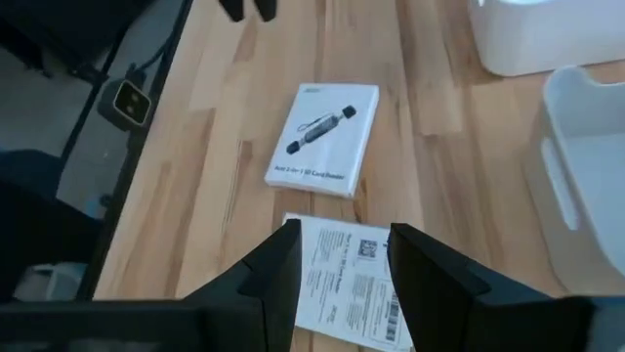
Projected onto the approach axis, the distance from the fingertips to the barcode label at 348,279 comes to 3.8 inches.
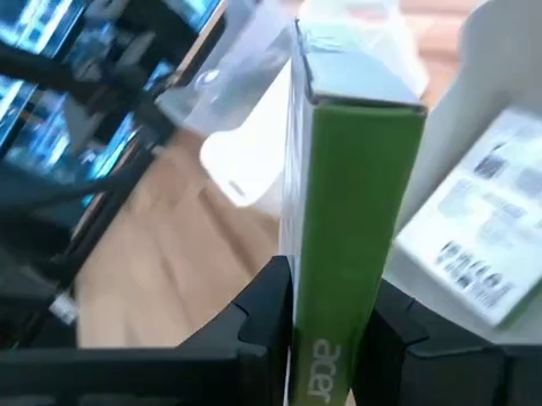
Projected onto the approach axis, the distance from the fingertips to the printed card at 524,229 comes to 3.7 inches.
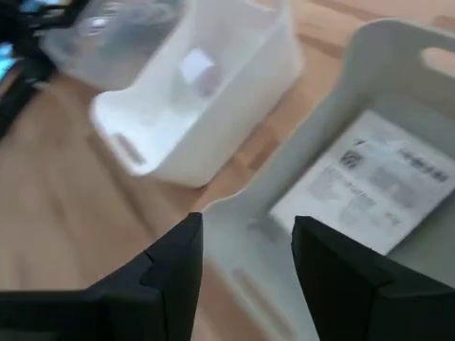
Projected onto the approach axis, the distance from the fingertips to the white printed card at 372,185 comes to 4.6 inches.
